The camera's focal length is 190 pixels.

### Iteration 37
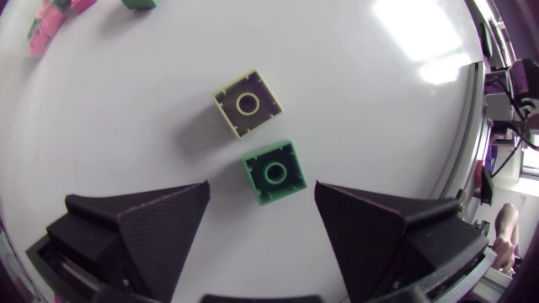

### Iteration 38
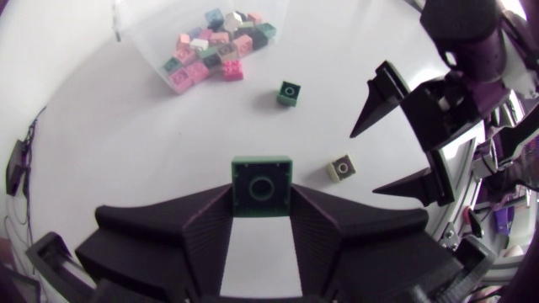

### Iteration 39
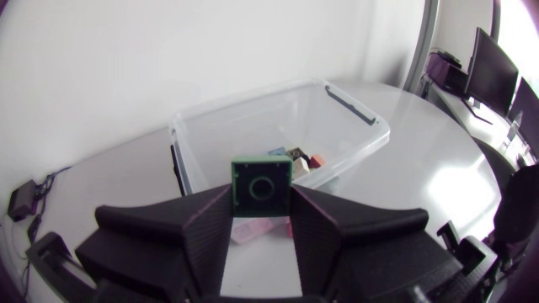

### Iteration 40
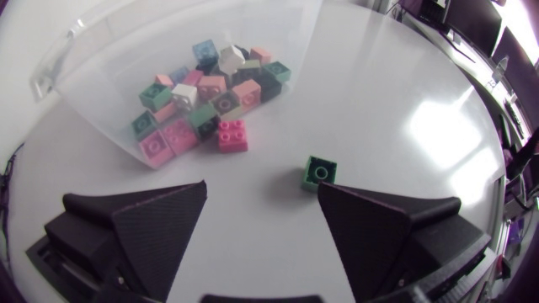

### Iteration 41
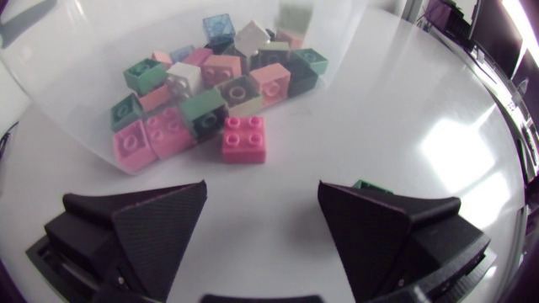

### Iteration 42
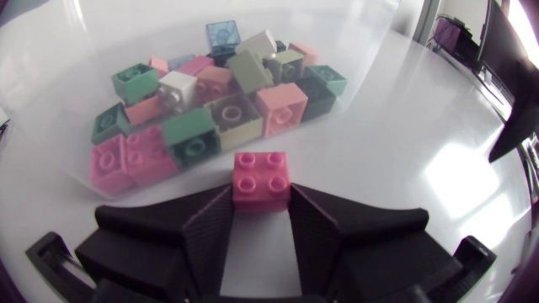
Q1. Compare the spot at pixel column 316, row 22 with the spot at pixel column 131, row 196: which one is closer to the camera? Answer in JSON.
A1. {"answer": "spot at pixel column 316, row 22"}

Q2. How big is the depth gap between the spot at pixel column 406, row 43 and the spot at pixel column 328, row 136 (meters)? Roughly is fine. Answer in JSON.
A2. {"answer_m": 0.29}

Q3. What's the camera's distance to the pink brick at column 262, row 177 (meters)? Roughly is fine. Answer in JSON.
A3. {"answer_m": 0.10}

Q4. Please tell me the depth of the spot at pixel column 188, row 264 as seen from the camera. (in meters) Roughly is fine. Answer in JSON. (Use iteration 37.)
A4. {"answer_m": 0.13}

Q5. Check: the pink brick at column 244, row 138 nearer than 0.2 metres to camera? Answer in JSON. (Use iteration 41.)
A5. {"answer": true}

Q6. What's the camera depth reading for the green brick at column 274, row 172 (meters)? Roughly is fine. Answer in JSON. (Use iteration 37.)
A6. {"answer_m": 0.12}

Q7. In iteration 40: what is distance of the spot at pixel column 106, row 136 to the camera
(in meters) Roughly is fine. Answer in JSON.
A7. {"answer_m": 0.13}

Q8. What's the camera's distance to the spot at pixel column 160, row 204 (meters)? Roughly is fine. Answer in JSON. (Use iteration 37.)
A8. {"answer_m": 0.06}

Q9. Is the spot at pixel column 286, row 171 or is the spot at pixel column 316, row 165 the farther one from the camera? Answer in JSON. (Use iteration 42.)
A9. {"answer": "spot at pixel column 316, row 165"}

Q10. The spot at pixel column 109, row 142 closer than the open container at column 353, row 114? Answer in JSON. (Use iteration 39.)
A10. {"answer": false}

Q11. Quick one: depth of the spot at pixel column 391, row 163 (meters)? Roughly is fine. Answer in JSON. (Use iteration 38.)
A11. {"answer_m": 0.27}

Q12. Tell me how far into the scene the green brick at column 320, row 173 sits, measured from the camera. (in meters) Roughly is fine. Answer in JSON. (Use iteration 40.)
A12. {"answer_m": 0.19}

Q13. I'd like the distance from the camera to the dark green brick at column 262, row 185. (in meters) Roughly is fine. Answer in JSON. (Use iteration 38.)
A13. {"answer_m": 0.10}

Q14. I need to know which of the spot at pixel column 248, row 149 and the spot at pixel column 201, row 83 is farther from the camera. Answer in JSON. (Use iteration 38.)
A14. {"answer": "spot at pixel column 201, row 83"}

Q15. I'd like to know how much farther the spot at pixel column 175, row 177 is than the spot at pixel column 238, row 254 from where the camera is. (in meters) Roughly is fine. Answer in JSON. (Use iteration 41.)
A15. {"answer_m": 0.03}

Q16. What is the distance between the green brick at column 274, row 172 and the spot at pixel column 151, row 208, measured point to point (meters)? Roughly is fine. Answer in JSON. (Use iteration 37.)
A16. {"answer_m": 0.08}

